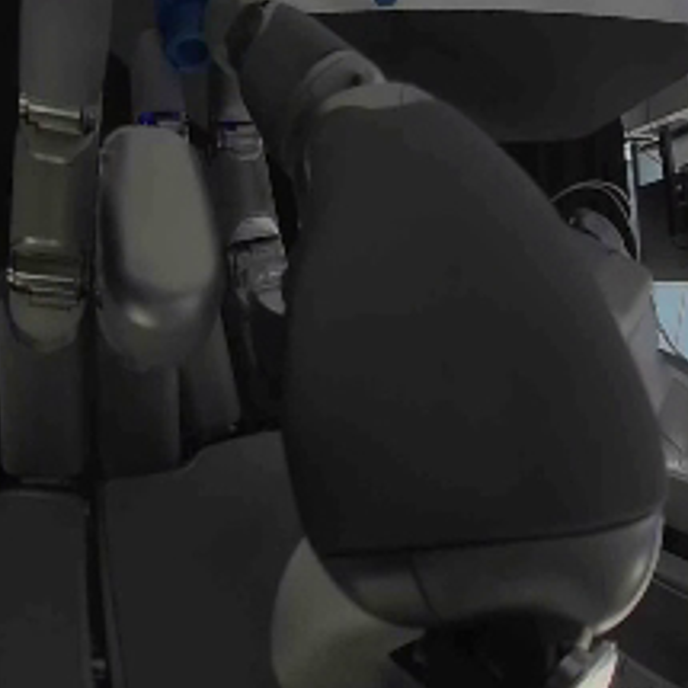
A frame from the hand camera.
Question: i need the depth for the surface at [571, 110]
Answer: 46.2 cm

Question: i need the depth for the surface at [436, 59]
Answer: 32.6 cm

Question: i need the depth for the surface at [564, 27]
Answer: 26.9 cm

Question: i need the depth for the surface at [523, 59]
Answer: 32.9 cm

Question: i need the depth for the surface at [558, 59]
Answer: 32.6 cm

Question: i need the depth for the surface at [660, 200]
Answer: 133.4 cm

